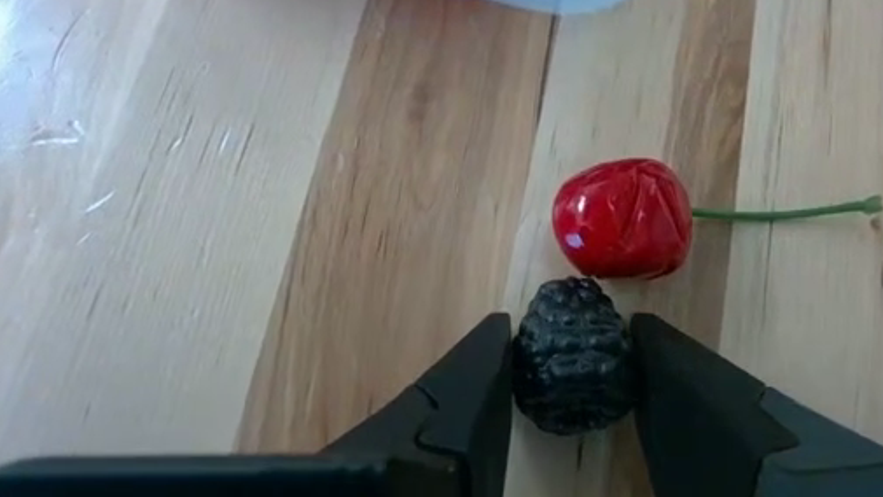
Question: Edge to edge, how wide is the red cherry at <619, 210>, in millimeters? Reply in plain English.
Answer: For the red cherry at <619, 210>, the width is 25 millimeters.

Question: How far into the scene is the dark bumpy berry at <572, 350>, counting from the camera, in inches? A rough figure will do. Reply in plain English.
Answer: Relative to the camera, the dark bumpy berry at <572, 350> sits at a depth of 4 inches.

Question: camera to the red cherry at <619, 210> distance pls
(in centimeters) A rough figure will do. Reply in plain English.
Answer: Along the camera's viewing axis, the red cherry at <619, 210> is 10 centimeters out.

